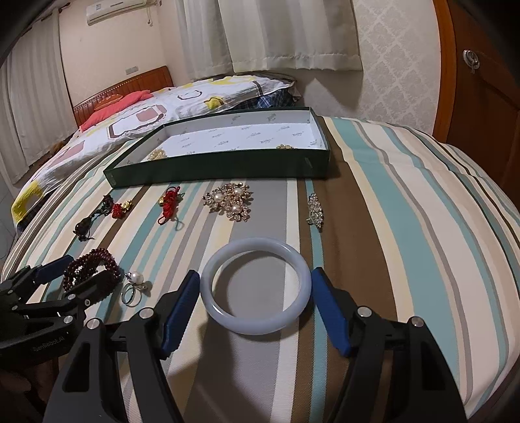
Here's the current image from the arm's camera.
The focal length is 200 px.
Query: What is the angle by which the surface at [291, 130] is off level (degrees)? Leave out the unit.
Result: 0
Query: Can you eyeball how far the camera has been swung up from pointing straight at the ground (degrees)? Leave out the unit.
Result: 48
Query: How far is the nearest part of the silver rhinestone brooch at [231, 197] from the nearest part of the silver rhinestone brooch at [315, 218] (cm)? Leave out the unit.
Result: 5
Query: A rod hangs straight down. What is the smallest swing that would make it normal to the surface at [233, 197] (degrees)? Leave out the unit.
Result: 18
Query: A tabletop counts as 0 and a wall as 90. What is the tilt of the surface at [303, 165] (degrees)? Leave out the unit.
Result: 88
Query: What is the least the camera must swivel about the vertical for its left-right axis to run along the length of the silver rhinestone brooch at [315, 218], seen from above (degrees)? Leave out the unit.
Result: 80
